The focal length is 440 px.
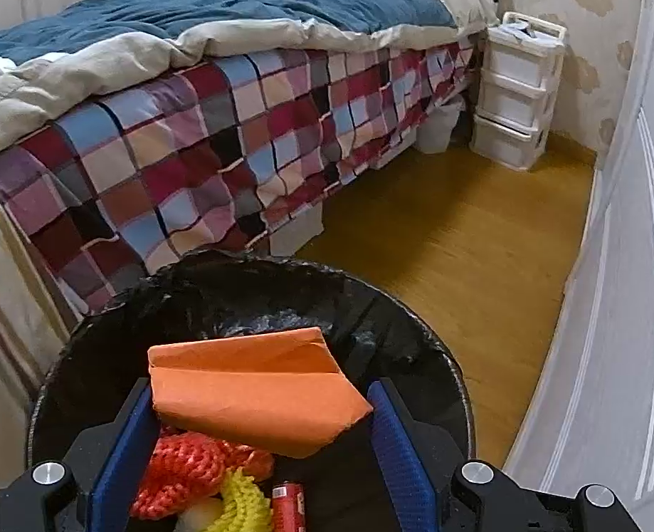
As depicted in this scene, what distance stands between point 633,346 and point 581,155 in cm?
168.6

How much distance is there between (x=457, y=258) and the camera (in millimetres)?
1226

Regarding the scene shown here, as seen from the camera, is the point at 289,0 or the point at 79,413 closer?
the point at 79,413

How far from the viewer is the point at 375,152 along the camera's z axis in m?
1.100

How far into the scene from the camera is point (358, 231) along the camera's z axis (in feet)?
4.239

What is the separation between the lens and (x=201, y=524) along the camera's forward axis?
0.258 metres

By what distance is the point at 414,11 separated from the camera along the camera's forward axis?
1011 millimetres

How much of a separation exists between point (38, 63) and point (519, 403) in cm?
105.5

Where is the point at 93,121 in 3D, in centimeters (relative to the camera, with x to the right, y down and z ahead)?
(-28.2, -18.2, 46.5)

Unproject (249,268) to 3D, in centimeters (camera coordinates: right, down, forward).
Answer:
(-5.9, 0.2, 33.0)

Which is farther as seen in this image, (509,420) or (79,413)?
(509,420)

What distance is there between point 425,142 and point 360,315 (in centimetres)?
143.3

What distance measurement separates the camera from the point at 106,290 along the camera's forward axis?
1.800 feet

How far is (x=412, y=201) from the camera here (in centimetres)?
142.0

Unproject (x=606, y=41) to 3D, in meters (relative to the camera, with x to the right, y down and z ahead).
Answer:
(1.194, -0.915, 1.370)

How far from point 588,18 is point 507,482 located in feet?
6.499

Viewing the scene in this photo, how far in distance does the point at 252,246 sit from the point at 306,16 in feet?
1.446

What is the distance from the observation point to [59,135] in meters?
0.434

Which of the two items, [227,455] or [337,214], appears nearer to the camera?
[227,455]

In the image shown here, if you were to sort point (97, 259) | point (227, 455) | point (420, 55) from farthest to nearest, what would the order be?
point (420, 55) → point (97, 259) → point (227, 455)

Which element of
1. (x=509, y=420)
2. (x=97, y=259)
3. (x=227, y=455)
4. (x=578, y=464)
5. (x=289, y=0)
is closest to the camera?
(x=227, y=455)

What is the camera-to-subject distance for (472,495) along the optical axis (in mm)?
72
